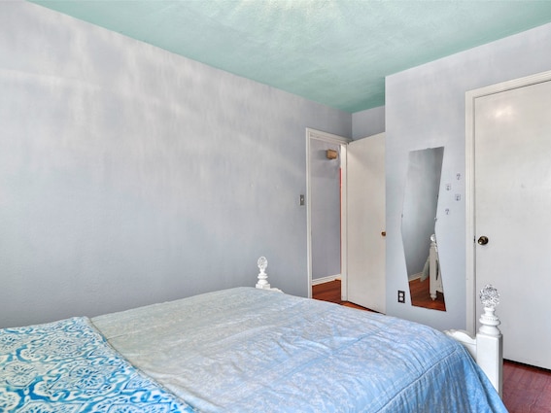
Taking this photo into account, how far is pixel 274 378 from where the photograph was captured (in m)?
1.01

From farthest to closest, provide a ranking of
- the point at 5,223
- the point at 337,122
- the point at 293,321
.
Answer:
the point at 337,122 > the point at 5,223 > the point at 293,321

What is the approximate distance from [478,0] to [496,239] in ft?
5.54

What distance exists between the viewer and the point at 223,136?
317 cm

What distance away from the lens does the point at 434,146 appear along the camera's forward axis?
3.01m

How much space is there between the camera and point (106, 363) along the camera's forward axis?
3.56 ft

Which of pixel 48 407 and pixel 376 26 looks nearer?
pixel 48 407

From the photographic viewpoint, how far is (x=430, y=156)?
3.04m

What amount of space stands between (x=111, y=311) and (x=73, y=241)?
22.6 inches

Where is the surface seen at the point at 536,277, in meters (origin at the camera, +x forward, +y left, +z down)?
(2.47, -1.89, 0.51)

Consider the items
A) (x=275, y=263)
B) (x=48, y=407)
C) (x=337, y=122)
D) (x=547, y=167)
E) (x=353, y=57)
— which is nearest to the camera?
(x=48, y=407)

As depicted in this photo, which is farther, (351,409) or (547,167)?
(547,167)

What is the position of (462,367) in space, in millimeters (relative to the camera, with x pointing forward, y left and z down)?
(1300, -709, 613)

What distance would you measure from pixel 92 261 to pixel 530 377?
3098 mm

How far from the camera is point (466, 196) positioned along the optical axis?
2797 millimetres

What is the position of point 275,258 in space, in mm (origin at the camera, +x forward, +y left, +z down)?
(3580, -1, 546)

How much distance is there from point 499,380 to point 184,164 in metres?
2.47

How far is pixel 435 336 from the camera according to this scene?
1343mm

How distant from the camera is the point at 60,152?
7.31ft

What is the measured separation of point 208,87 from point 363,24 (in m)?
1.41

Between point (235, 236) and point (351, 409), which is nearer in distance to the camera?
point (351, 409)

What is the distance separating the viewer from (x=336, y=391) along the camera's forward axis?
0.94m

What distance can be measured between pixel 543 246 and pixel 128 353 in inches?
108
